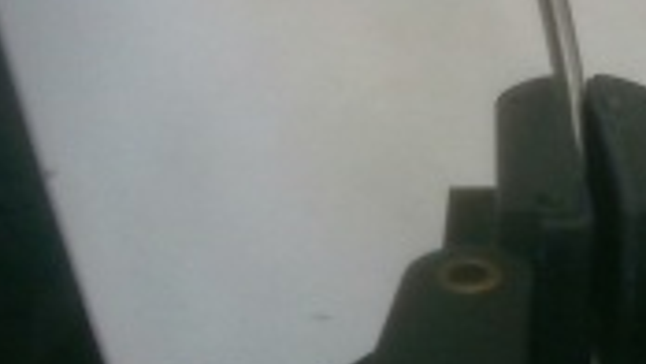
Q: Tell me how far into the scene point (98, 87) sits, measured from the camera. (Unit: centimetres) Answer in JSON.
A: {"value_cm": 25.2}
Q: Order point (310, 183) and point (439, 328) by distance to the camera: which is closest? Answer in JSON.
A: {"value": "point (439, 328)"}
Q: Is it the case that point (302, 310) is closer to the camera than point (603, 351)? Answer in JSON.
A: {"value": false}
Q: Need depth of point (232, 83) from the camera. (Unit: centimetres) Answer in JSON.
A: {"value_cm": 23.8}
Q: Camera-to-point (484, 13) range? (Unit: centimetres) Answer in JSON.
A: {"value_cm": 21.6}
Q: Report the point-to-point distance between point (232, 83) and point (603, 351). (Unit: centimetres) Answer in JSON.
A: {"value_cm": 17.3}
